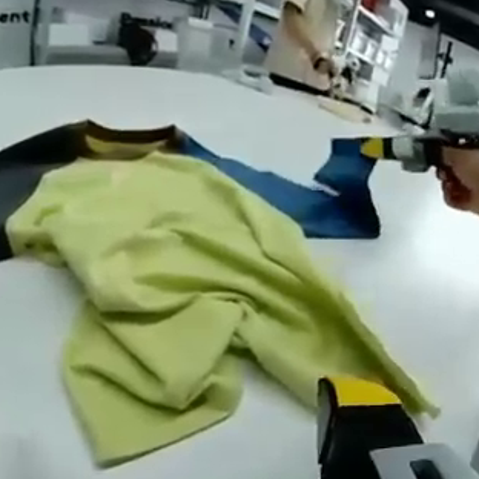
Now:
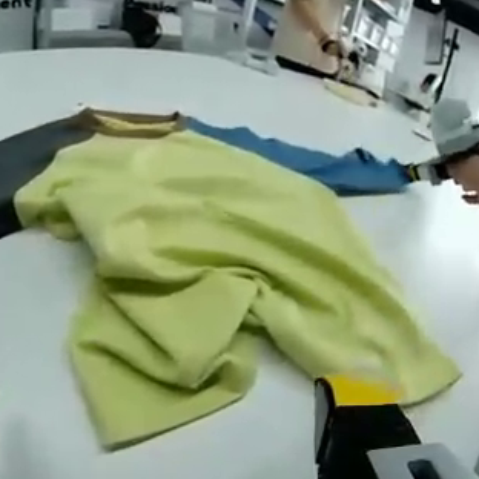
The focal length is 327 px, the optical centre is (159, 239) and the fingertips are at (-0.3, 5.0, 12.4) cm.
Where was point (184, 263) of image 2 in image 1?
[171, 289]
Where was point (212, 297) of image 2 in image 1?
[198, 321]
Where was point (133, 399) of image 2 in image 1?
[125, 420]
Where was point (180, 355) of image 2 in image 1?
[168, 377]
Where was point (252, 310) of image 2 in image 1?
[237, 333]
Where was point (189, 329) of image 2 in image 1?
[177, 352]
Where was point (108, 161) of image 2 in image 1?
[92, 188]
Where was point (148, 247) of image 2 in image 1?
[134, 277]
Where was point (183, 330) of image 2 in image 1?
[171, 354]
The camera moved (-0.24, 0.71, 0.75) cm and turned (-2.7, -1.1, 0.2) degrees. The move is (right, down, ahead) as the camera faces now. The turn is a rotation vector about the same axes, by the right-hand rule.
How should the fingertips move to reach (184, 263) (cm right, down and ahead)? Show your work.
Match in image 1: (171, 289)
Lens distortion: small
Without the rotation = (171, 289) rotated by (2.7, 1.1, -0.2) degrees = (177, 273)
Shift in y = 273 - 263 = 10 px
Pixels from centre = 273 - 239 = 34 px
Depth = (focal length · move down - pixels from centre · move ahead) / shift = (327 · 0.71 - 34 · 0.75) / 10 = (232.17 - 25.5) / 10 = 206.67 / 10 = 20.7 cm
Right of the camera = (x - centre x) · depth / focal length = (184 - 159) · 20.7 / 327 = 1.6 cm
Down from the camera = (y - centre y) · depth / focal length = (263 - 239) · 20.7 / 327 = 1.5 cm
From the fingertips = (right, down, depth) - fingertips = (1.6, 1.5, 20.7) - (-0.3, 5.0, 12.4) = (1.9, -3.5, 8.3) cm
Between the fingers? no
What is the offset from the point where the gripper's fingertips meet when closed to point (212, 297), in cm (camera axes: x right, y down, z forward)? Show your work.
Match in image 1: (198, 321)
Lens distortion: small
Without the rotation = (198, 321) rotated by (2.7, 1.1, -0.2) degrees = (204, 305)
Shift in x = 204 - 212 = -8 px, too small to triangulate
Depth by eye ≈ 18.0 cm
Right of the camera = (x - centre x) · depth / focal length = (212 - 159) · 18.0 / 327 = 2.9 cm
Down from the camera = (y - centre y) · depth / focal length = (297 - 239) · 18.0 / 327 = 3.2 cm
From the fingertips = (right, down, depth) - fingertips = (2.9, 3.2, 18.0) - (-0.3, 5.0, 12.4) = (3.2, -1.8, 5.6) cm
Between the fingers? no
